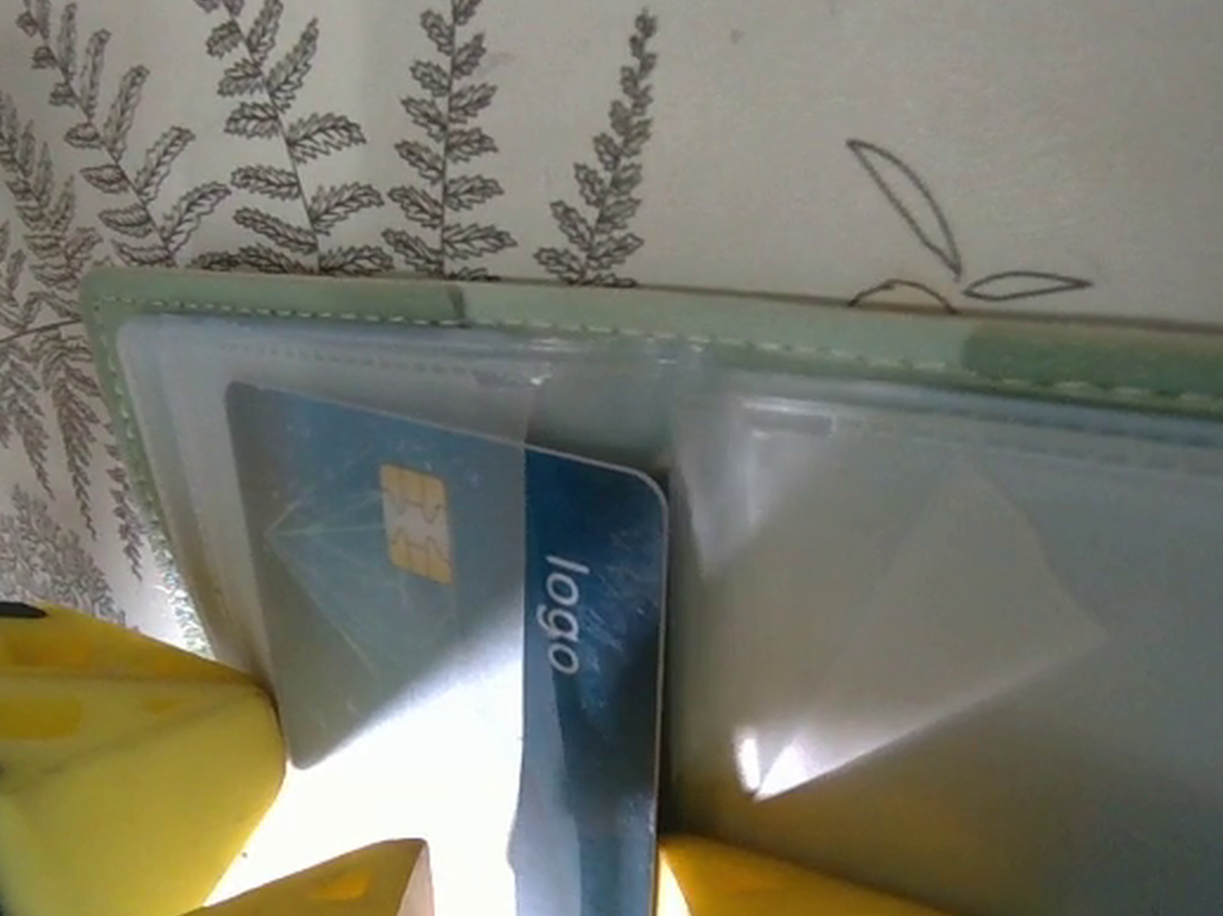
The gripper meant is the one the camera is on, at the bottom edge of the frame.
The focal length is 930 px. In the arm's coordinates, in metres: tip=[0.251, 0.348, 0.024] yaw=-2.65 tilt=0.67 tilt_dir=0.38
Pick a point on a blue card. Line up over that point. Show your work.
Blue card: at (596, 648)
Going straight down, the gripper lands at: (565, 858)
Error right in the picture ≈ 0.004 m
Error up in the picture ≈ 0.027 m
Picture right, in the arm's axes = (cos(yaw), sin(yaw)) = (cos(-2.65), sin(-2.65)) = (-0.882, -0.472)
Picture up, in the arm's axes = (-sin(yaw), cos(yaw)) = (0.472, -0.882)
Move = error right × picture right + error up × picture up = 0.004 × (-0.882, -0.472) + 0.027 × (0.472, -0.882) = (0.009, -0.026) m
Target = tip + move = (0.251, 0.348) + (0.009, -0.026) = (0.260, 0.322) m
Length of the move = √(0.009² + (-0.026)²) = 0.028 m
Lined up before moving (within 0.02 m)? 0.028 ≥ 0.02, so no
